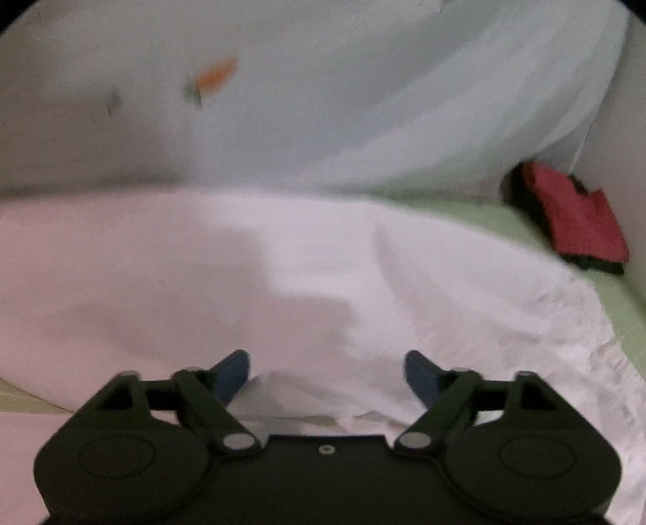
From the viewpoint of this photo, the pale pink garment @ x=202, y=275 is 13 inches away.
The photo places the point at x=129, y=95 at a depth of 10 inches.
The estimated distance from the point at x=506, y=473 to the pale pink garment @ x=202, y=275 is 14 inches.
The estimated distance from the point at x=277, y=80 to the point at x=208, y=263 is 10 inches.
